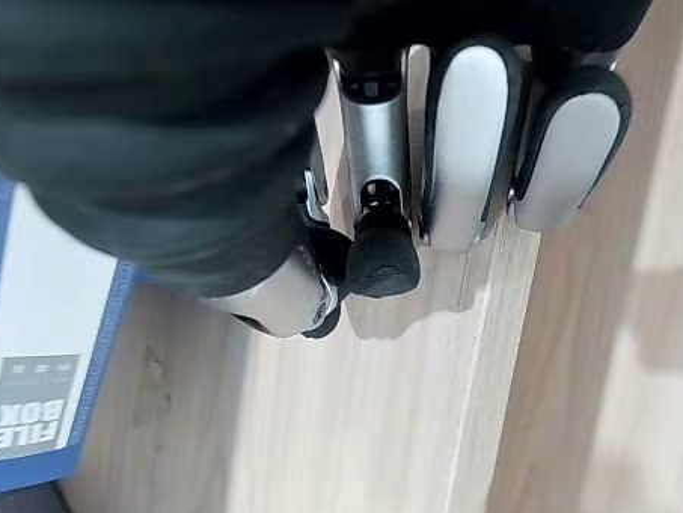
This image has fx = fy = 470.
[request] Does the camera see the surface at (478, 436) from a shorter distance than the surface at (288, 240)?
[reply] No.
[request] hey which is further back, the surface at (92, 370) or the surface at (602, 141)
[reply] surface at (92, 370)
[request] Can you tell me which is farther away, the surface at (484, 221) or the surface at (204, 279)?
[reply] surface at (484, 221)
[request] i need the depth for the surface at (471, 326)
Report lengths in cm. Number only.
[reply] 11.8
